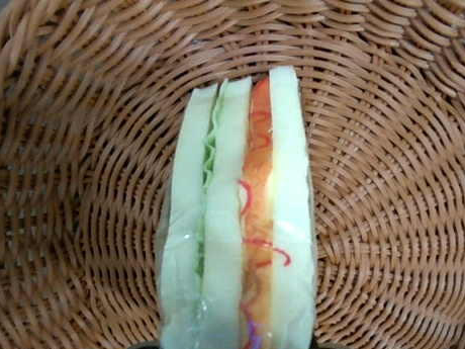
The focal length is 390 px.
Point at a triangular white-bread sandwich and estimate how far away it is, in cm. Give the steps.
Pixel: (238, 286)
Edge pixels: (163, 252), (315, 252)
Size in the image = 315 − 163 = 152 px
Actual size ≈ 4.8 cm
Depth = focal length × actual size / size in the image = 390 × 4.8 / 152 = 12.3 cm
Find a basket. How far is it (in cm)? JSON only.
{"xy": [447, 78], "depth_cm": 17.4}
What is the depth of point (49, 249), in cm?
19.6
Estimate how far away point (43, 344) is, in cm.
19.6
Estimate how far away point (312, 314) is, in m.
0.118
